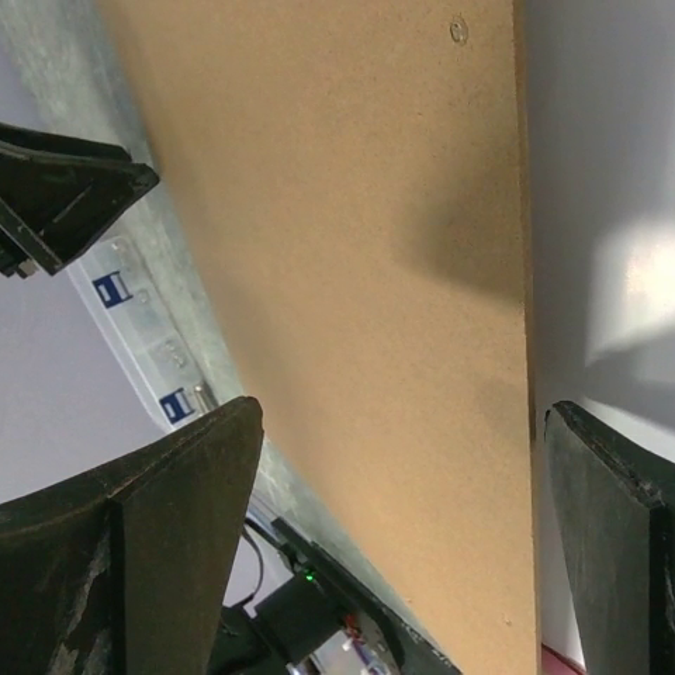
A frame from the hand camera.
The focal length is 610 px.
Operator: How close are the fingertips to the brown backing board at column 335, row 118, distance-wise, in centimeters? Roughly is fine.
Robot: about 9 centimeters
